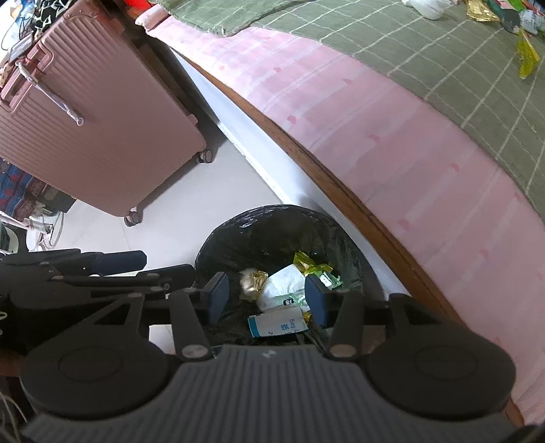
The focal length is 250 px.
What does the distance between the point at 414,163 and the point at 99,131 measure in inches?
30.39

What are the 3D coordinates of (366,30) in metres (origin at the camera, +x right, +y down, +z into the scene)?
(0.078, -0.154, 0.155)

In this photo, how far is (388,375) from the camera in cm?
4.5

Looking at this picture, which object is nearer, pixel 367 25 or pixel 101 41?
pixel 367 25

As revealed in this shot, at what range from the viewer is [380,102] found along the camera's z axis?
0.14 metres

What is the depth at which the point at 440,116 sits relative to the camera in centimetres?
12.3

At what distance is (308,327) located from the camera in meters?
0.51

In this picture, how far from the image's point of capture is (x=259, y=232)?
18.17 inches

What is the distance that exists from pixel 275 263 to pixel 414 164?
1.485ft

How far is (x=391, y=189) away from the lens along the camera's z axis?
0.12 metres

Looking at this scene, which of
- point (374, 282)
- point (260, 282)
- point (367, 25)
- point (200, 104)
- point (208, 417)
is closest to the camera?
point (208, 417)

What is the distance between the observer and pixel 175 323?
0.07 m

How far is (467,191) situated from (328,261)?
1.330 ft

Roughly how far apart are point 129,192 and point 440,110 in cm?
97.2

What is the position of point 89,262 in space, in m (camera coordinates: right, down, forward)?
(-0.147, 0.035, 0.165)

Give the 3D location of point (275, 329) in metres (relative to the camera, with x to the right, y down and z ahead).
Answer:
(0.009, 0.233, 0.501)

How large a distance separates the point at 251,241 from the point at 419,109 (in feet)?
1.26

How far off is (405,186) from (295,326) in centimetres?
46.0

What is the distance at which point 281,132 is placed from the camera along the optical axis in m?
0.15

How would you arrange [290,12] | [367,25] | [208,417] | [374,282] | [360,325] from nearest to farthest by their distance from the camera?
[208,417]
[360,325]
[367,25]
[290,12]
[374,282]

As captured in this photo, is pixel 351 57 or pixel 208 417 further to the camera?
pixel 351 57

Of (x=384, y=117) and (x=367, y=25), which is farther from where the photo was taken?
(x=367, y=25)

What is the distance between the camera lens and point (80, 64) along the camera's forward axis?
1.293ft
